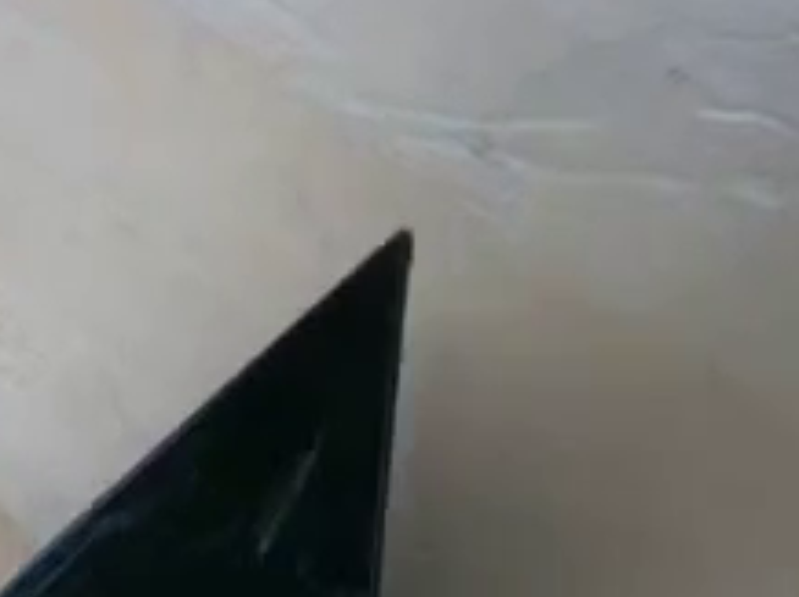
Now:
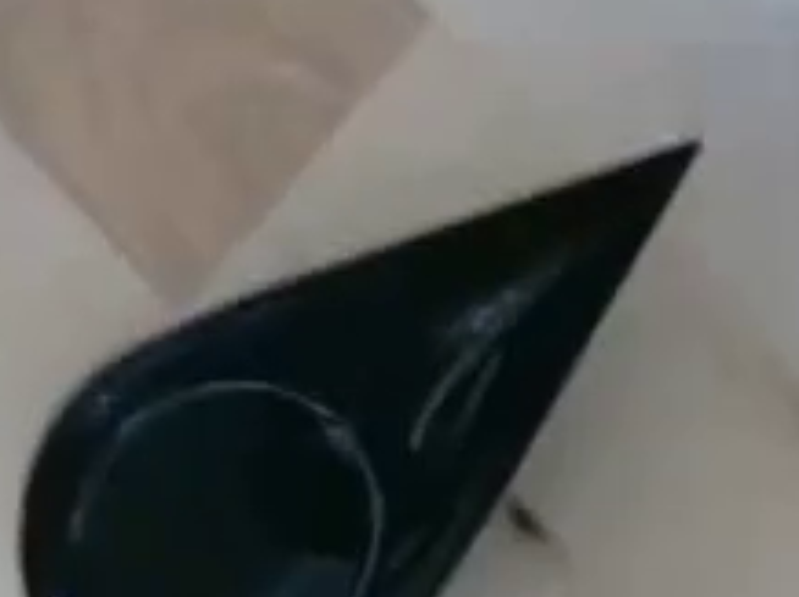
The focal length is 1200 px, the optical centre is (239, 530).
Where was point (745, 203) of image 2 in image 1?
out of view
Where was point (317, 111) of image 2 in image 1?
out of view
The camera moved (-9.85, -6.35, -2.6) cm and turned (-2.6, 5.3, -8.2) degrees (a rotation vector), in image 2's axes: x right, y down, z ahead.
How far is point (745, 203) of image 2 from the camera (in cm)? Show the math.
Same point in image 1: out of view, so can't triangulate
Depth ≈ 12.7 cm
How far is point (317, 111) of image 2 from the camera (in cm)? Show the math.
Same point in image 1: out of view, so can't triangulate
Depth ≈ 14.1 cm
